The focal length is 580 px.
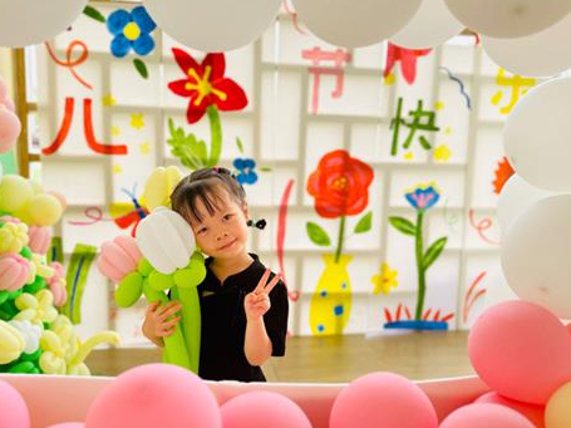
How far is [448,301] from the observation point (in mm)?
3719

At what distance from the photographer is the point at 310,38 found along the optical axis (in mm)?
3333

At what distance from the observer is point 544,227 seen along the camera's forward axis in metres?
0.86

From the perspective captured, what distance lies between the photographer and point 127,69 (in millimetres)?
3190

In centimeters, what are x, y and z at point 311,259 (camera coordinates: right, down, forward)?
(16, 28, 355)

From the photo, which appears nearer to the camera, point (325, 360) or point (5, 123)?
point (5, 123)

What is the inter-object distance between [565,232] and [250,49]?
269cm

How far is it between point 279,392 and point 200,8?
59 cm

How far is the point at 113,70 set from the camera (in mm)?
3180

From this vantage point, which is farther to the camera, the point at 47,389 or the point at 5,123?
the point at 5,123

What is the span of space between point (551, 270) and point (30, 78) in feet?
9.91

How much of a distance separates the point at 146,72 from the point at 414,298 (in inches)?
83.9

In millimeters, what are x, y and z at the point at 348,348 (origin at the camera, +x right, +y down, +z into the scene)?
(372, 796, 3425)

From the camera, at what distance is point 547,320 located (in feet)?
2.79

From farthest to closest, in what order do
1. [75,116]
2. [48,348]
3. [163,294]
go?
[75,116]
[48,348]
[163,294]

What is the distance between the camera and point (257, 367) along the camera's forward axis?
4.01 ft

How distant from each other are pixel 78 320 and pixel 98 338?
1.48 m

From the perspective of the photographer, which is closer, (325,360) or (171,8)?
(171,8)

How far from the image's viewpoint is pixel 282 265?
3.53 metres

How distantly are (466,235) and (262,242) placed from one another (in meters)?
1.31

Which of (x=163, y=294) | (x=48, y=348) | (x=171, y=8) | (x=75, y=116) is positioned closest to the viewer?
(x=171, y=8)

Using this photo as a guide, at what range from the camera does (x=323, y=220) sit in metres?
3.52

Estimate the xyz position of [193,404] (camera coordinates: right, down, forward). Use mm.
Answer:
(-110, 228, 693)
